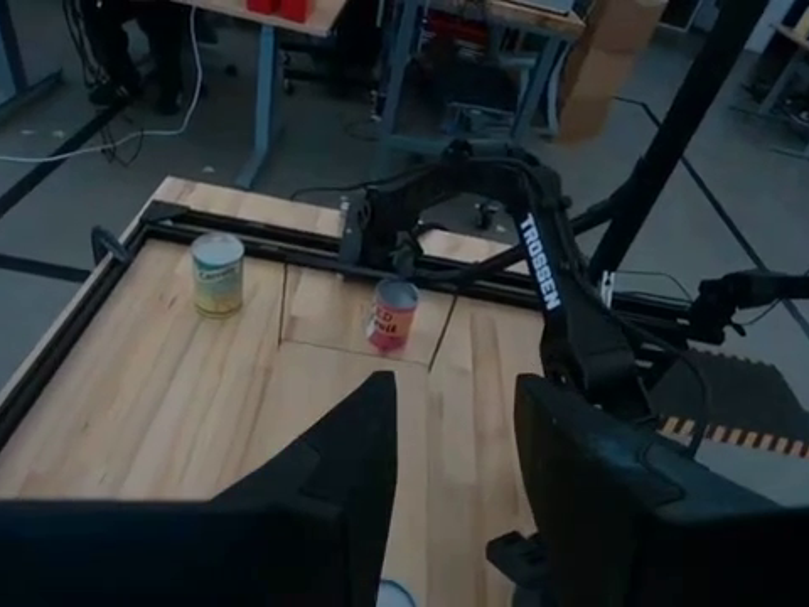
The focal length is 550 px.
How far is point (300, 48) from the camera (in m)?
3.68
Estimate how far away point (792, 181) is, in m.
4.36
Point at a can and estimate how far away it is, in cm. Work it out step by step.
Pixel: (216, 247)
Endpoints: (217, 233), (217, 316)
Span in the image = 316 - 233 = 83 px
True span ≈ 11.6 cm
Depth = focal length * true span / span in the image = 550 * 11.6 / 83 = 76.9 cm
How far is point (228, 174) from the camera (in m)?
2.69
